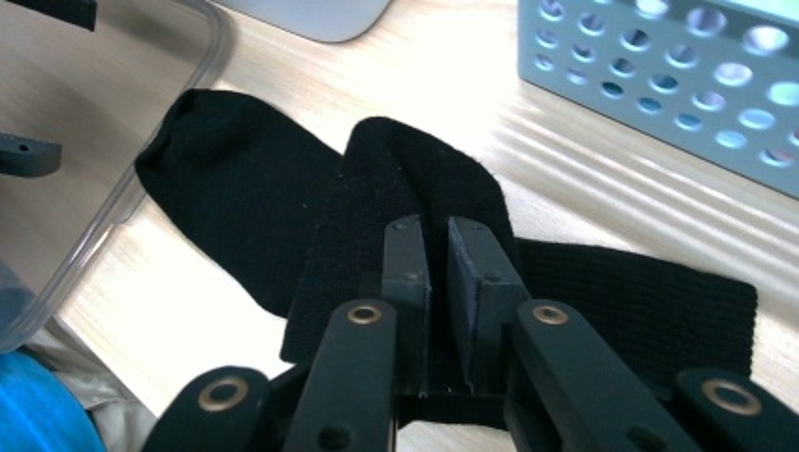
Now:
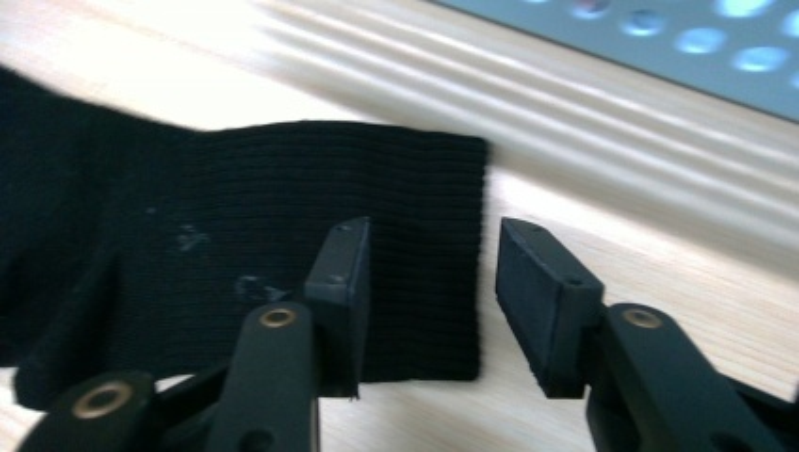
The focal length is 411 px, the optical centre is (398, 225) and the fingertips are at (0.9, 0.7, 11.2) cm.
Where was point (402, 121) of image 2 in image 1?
[676, 257]
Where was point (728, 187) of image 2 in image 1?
out of view
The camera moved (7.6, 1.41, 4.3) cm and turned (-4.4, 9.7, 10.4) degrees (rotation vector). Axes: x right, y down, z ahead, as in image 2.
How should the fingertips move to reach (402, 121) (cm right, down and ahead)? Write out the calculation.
Same point in image 1: (676, 257)
Lens distortion: small
Without the rotation = (676, 257) rotated by (4.4, -9.7, -10.4) degrees = (583, 184)
Disparity in x = 583 − 402 = 181 px
Pixels from centre = 583 − 398 = 185 px
Depth = (focal length × move right − pixels from centre × move ahead) / disparity = (411 × 7.6 − 185 × 4.3) / 181 = (3123.6 − 795.5) / 181 = 2328.1 / 181 = 12.9 cm
Right of the camera = (x − centre x) × depth / focal length = (402 − 398) × 12.9 / 411 = 0.1 cm
Down from the camera = (y − centre y) × depth / focal length = (121 − 225) × 12.9 / 411 = -3.3 cm
Offset = (right, down, depth) − fingertips = (0.1, -3.3, 12.9) − (0.9, 0.7, 11.2) = (-0.8, -4.0, 1.7) cm
Between the fingers? no
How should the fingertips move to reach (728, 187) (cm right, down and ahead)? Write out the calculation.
Same point in image 1: out of view, so can't triangulate
Depth by eye ≈ 12.3 cm
Right of the camera = (x − centre x) × depth / focal length = (728 − 398) × 12.3 / 411 = 9.9 cm
Down from the camera = (y − centre y) × depth / focal length = (187 − 225) × 12.3 / 411 = -1.1 cm
Offset = (right, down, depth) − fingertips = (9.9, -1.1, 12.3) − (0.9, 0.7, 11.2) = (9.0, -1.8, 1.1) cm
Between the fingers? no
